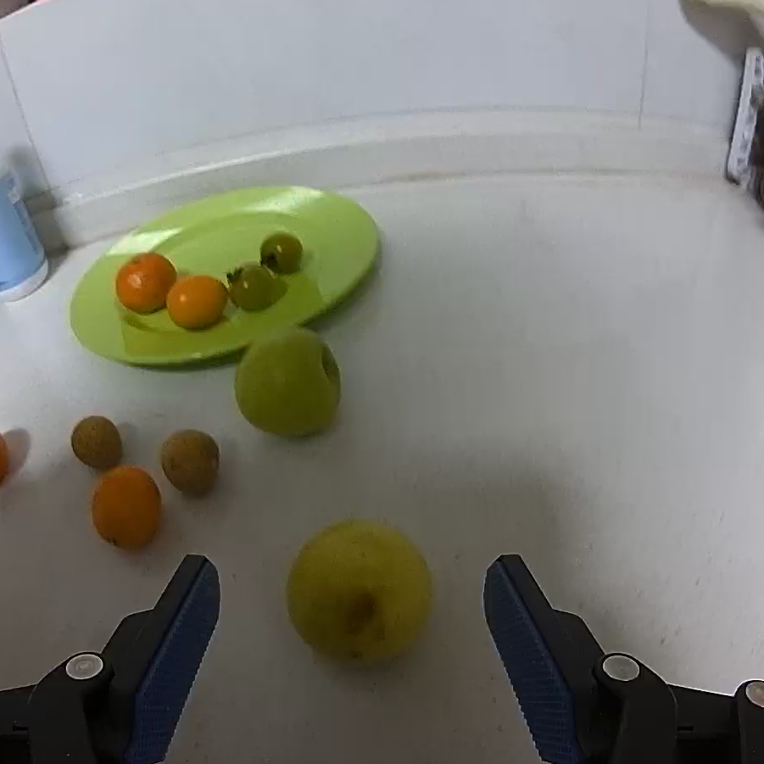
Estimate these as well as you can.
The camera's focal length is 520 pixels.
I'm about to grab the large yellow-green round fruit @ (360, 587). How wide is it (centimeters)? approximately 4.4 centimeters
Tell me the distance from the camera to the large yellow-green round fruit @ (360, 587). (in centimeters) approximately 14.6 centimeters
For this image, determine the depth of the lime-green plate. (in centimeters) approximately 39.0 centimeters
